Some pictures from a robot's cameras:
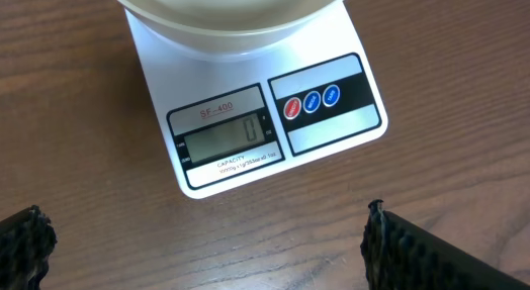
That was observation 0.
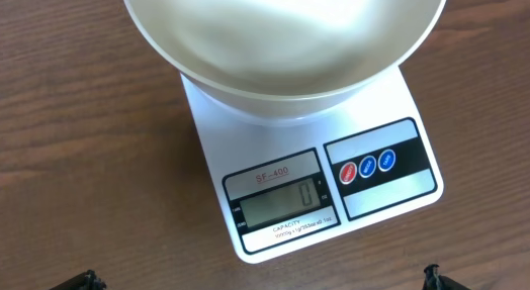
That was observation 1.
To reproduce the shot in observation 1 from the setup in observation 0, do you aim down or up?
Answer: up
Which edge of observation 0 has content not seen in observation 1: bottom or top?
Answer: bottom
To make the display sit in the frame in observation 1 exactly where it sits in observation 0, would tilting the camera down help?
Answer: yes
